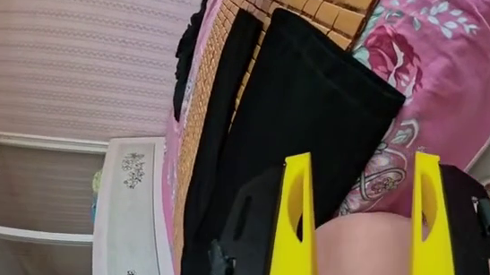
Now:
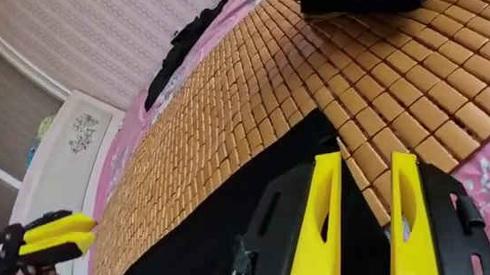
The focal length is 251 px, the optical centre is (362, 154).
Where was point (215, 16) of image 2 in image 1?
[203, 15]
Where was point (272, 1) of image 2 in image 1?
out of view
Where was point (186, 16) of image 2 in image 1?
[180, 29]
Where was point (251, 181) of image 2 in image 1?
[248, 108]
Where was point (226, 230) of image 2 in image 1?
[241, 159]
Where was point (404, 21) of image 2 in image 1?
out of view
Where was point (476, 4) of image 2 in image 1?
out of view
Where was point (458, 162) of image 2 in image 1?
out of view
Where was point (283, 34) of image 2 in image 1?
out of view
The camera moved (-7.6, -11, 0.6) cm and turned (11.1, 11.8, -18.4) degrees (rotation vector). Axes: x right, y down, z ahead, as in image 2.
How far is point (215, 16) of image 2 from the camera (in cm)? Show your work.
Same point in image 1: (203, 15)
Lens distortion: too large to triangulate
Estimated depth ≈ 108.0 cm
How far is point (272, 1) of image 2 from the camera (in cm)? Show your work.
Same point in image 1: out of view, so can't triangulate
Estimated depth ≈ 68.4 cm
